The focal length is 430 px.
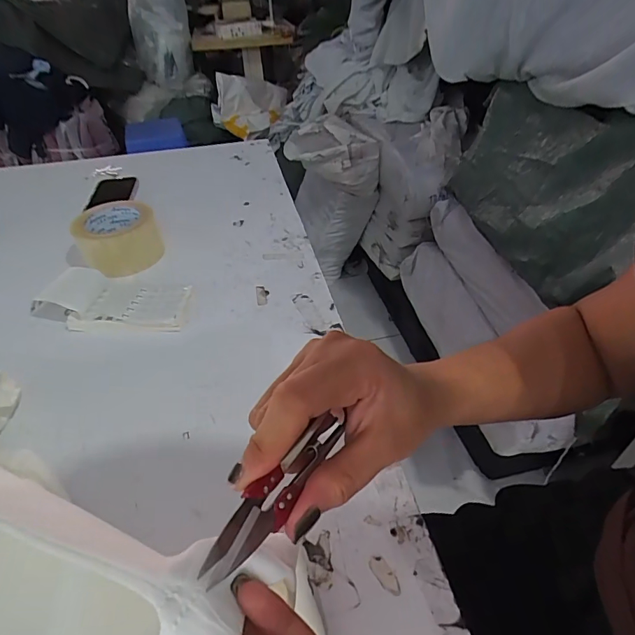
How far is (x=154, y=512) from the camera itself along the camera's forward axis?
1.195ft

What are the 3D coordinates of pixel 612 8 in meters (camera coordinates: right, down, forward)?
(0.507, -0.531, 0.745)

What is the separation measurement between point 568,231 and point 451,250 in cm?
43.4

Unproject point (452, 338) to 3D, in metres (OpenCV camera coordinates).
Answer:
(0.433, 0.068, 1.388)

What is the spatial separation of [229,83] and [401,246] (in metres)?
1.21

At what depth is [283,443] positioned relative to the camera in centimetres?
17.3

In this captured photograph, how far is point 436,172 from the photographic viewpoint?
1.38 meters

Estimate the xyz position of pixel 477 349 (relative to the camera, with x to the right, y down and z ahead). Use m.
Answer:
(0.119, 0.024, 0.321)

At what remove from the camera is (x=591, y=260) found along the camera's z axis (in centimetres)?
82.4

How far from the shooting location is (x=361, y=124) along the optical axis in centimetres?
163.9

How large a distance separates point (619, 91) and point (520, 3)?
295 millimetres

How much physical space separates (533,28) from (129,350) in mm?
964

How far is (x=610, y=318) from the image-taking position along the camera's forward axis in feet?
1.06

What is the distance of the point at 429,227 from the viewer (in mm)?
1443

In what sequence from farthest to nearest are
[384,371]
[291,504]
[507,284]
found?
[507,284] > [384,371] > [291,504]

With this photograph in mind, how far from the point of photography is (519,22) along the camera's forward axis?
885 mm

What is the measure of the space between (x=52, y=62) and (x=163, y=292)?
181.1 cm

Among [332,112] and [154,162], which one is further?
[332,112]

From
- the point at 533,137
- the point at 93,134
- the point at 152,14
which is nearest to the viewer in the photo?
the point at 533,137

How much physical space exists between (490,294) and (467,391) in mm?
966

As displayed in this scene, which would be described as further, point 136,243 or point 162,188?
point 162,188

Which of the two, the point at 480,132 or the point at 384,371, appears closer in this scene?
the point at 384,371

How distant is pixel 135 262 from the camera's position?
0.61 metres
